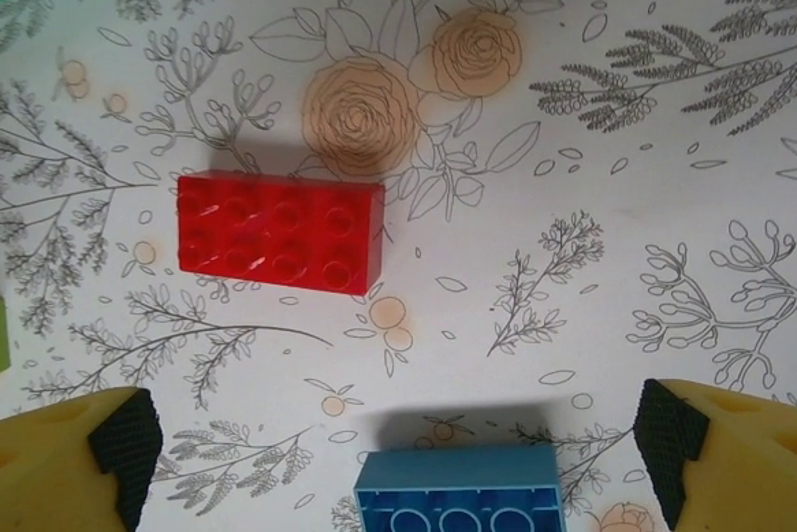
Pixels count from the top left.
How far must you still advance to be level with the red lego at (282, 231)? I need it in millimeters.

approx. 75 mm

how far left or right do the fingers have to go to be in line with the blue lego at (458, 490)
I need it in millimeters.

right 21 mm

wrist view, fingers at the blue lego at (458, 490), up or down?

down

Need the left-right offset of the red lego at (282, 231) wrt the fingertips. I need it in millimeters.

left 34 mm

